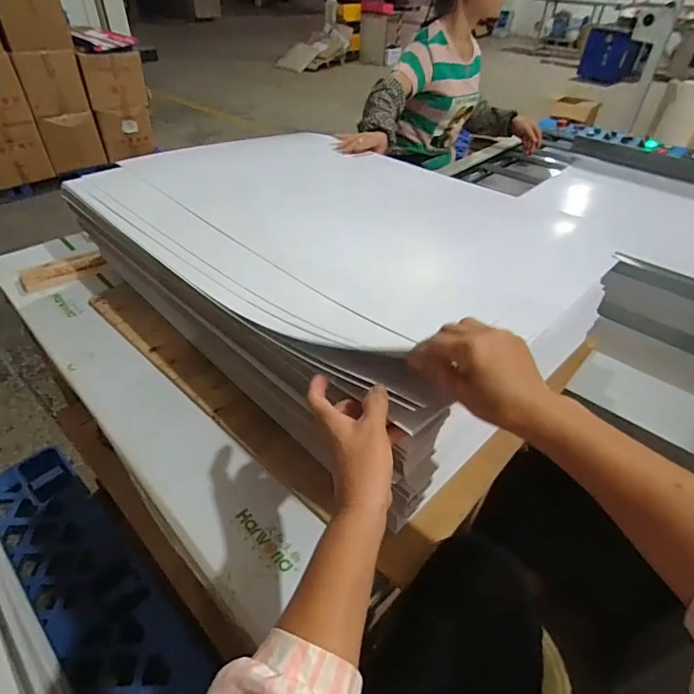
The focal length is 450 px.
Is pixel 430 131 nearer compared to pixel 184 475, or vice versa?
pixel 184 475

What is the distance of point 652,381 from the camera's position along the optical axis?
2.369ft

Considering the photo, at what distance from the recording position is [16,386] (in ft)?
5.871

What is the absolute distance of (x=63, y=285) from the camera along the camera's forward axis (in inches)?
35.79

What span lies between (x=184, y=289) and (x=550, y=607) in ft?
3.768

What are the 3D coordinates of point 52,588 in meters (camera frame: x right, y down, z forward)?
(-0.737, 0.604, 1.114)

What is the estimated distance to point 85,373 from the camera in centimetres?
72.6

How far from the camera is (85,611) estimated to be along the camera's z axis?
3.576 ft

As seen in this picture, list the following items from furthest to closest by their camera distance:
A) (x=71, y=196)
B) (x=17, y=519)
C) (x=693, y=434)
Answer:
(x=17, y=519), (x=71, y=196), (x=693, y=434)

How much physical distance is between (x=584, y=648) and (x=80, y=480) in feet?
4.728

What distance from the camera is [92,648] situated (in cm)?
102.8

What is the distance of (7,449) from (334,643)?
1.735m

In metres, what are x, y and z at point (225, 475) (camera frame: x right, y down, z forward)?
(-0.163, 0.172, 0.597)

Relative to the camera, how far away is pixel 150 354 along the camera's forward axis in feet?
2.490

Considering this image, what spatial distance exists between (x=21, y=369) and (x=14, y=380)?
5.4 cm

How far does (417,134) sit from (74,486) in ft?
5.101

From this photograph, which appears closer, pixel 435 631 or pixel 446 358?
pixel 446 358

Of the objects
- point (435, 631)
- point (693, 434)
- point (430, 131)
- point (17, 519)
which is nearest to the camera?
point (435, 631)

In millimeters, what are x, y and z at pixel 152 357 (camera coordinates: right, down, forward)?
(-329, 18, 755)

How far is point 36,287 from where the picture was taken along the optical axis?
0.898m

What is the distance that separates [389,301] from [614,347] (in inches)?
21.72

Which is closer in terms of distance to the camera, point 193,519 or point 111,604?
point 193,519

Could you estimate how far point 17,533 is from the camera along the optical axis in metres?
1.251
